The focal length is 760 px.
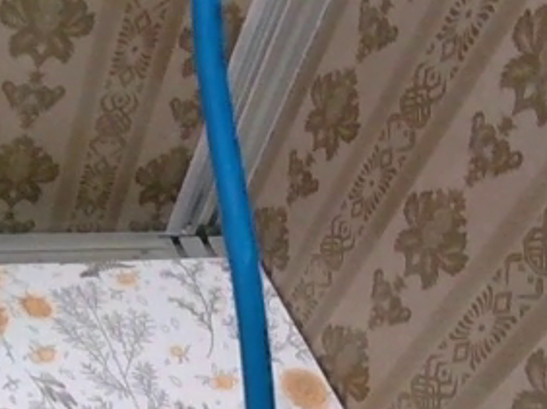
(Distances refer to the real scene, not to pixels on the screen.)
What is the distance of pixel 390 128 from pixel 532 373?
19.8cm

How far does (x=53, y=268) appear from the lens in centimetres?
57.9

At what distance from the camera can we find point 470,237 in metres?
0.486

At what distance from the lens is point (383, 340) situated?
550mm

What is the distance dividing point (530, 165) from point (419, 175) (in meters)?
0.089

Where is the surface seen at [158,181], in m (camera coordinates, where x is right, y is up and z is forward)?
(-0.106, 0.020, 0.702)

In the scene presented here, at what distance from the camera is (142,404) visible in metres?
0.508

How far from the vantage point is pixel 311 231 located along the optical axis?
2.047ft

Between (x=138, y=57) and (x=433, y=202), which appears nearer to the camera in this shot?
(x=433, y=202)

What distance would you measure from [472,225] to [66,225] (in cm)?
37.5

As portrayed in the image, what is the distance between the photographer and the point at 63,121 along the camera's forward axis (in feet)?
2.023

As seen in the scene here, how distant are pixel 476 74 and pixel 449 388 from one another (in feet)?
0.658

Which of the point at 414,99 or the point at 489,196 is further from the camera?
the point at 414,99

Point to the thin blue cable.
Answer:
(229, 225)

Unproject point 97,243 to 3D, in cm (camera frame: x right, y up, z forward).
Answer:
(-15.3, -3.4, 65.7)

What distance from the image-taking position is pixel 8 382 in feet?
1.579

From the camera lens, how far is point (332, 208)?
60.2cm

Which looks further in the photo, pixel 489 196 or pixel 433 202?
pixel 433 202
